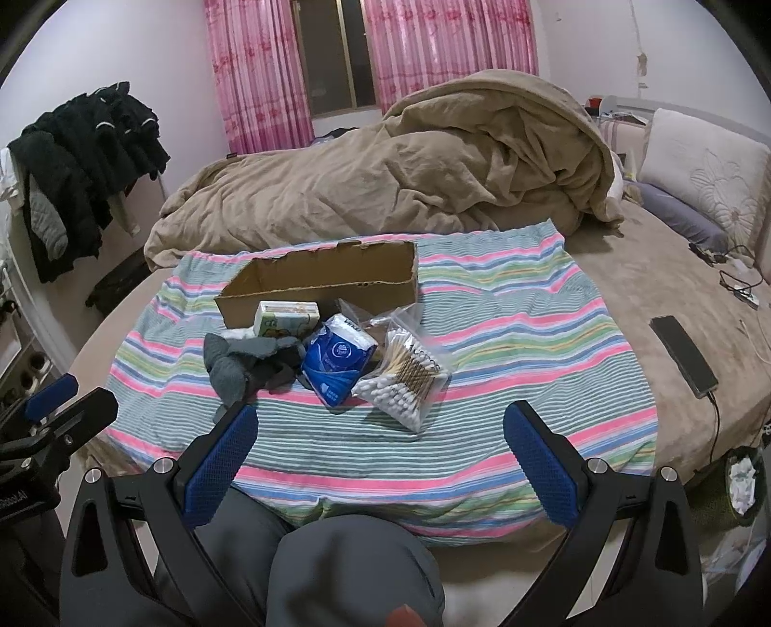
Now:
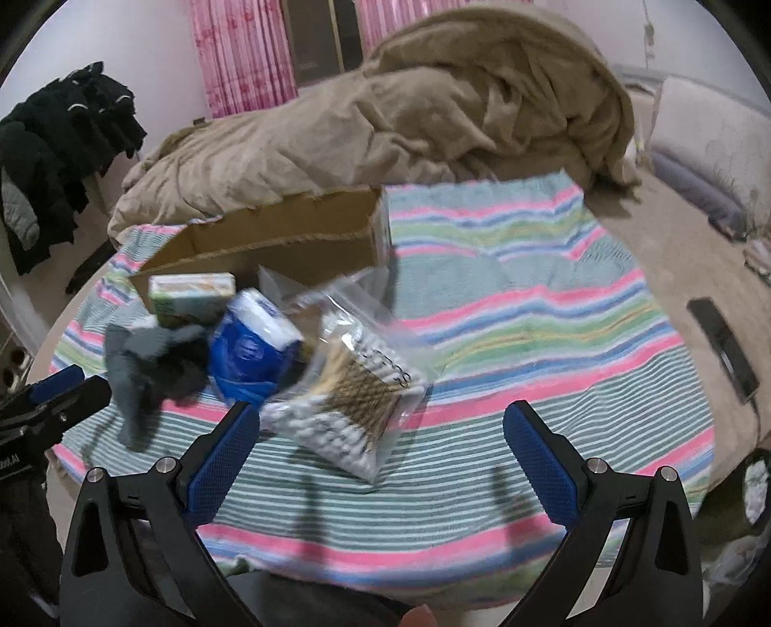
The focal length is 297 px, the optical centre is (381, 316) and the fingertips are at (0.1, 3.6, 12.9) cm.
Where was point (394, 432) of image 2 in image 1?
[429, 402]
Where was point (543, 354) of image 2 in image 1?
[522, 357]
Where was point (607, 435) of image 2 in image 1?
[567, 410]
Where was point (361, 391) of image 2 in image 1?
[413, 373]
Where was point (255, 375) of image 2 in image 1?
[345, 367]
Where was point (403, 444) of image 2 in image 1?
[434, 411]
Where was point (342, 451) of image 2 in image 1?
[403, 408]
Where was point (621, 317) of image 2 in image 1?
[582, 333]
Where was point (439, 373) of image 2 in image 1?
[454, 368]
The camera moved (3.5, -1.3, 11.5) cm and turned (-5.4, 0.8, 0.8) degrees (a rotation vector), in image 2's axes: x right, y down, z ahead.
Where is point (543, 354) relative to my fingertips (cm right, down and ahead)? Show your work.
Match in image 1: (522, 357)
Lens distortion: noticeable, but triangulation still works here
With the camera's turn undone = (522, 357) rotated by (5.4, -0.8, -0.8) degrees = (516, 327)
Parallax in x = 516 - 543 = -27 px
Pixels from centre = 516 - 381 = 135 px
Depth = (focal length * move right - pixels from centre * move ahead) / parallax = (297 * 3.5 - 135 * 11.5) / (-27) = (1039.5 - 1552.5) / (-27) = -513 / (-27) = 19.0 cm
Right of the camera ~ 11.7 cm
Down from the camera ~ 2.7 cm
Offset = (right, down, depth) - fingertips = (11.7, 2.7, 19.0) - (0.1, 3.6, 12.9) = (11.6, -0.9, 6.1) cm
Between the fingers? no
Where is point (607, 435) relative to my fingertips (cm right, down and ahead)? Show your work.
Match in image 1: (567, 410)
Lens distortion: too large to triangulate
Depth by eye ~ 13.8 cm
Right of the camera ~ 14.6 cm
Down from the camera ~ 7.6 cm
Offset = (right, down, depth) - fingertips = (14.6, 7.6, 13.8) - (0.1, 3.6, 12.9) = (14.5, 4.0, 0.9) cm
Between the fingers? no
